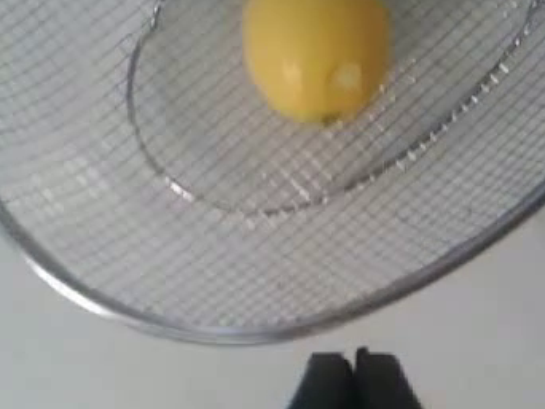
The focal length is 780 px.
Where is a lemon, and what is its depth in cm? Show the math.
Location: (317, 21)
Edge pixels: (243, 38), (388, 38)
Size in the image = 388 - 243 = 145 px
True size ≈ 5.4 cm
Distance = focal length * true size / size in the image = 780 * 5.4 / 145 = 29.0 cm
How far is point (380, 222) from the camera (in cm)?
33.9
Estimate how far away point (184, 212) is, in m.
0.33
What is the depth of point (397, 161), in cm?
33.8
